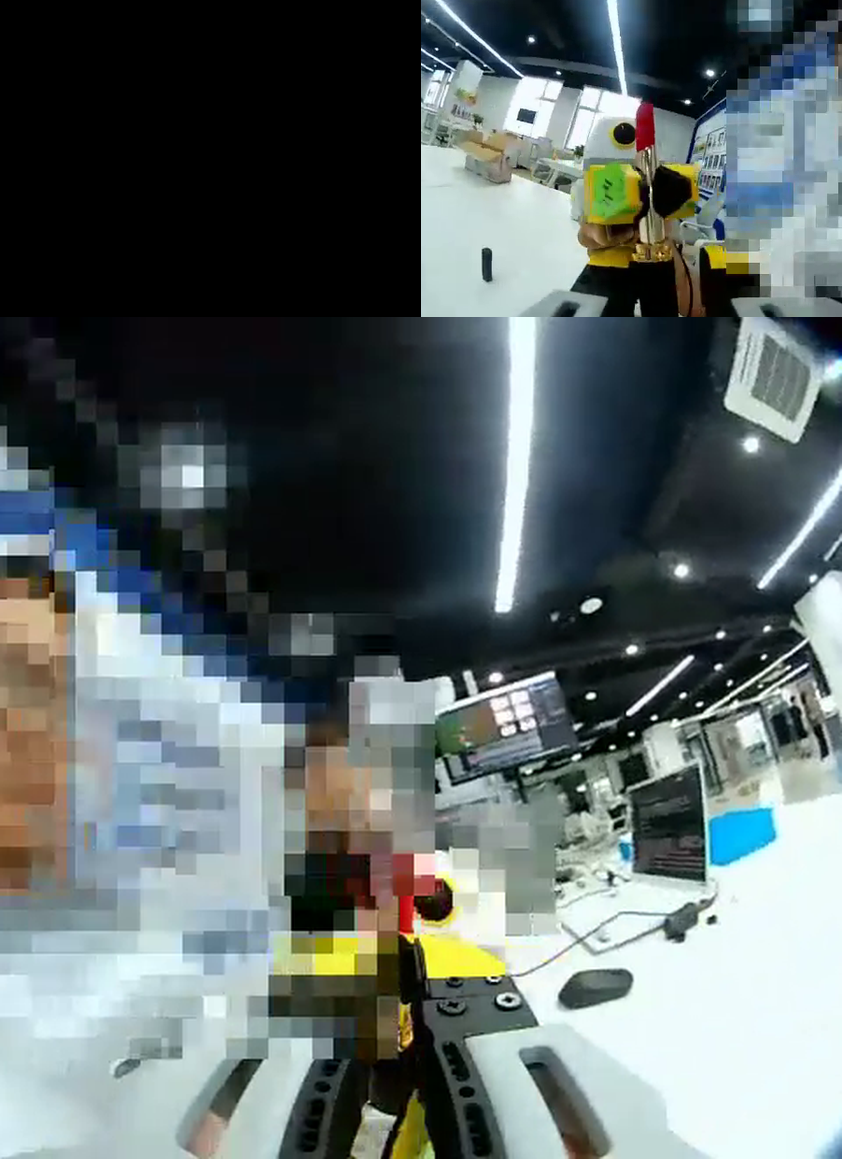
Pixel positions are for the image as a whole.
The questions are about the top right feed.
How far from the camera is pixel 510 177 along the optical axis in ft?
2.541

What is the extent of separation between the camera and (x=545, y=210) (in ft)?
2.061

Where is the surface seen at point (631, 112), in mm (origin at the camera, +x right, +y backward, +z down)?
(-20, -5333, -1251)

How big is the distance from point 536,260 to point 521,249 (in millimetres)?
45

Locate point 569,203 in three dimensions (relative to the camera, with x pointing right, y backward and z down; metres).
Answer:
(-0.270, -0.794, 0.187)

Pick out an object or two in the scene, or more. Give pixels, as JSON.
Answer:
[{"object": "small black cap", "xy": [486, 264]}, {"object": "white table", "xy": [441, 234]}, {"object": "lipstick", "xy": [649, 225]}]

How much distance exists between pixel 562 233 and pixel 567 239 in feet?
0.127

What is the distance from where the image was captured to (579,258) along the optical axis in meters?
0.388

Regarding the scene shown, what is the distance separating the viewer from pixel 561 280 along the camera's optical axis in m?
0.291

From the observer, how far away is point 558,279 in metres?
0.290

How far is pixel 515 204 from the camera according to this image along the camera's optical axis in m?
0.569

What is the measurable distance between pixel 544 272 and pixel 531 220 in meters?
0.248

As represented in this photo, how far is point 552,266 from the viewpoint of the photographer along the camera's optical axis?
327 millimetres

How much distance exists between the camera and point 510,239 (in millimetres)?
358
